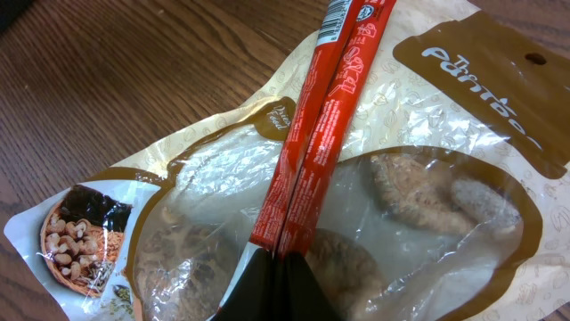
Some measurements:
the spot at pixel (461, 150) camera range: 9.4 centimeters
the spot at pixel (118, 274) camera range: 10.9 centimeters
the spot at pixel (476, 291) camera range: 8.6 centimeters
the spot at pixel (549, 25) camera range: 12.8 centimeters
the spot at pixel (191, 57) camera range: 16.5 centimeters
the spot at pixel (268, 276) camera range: 7.9 centimeters
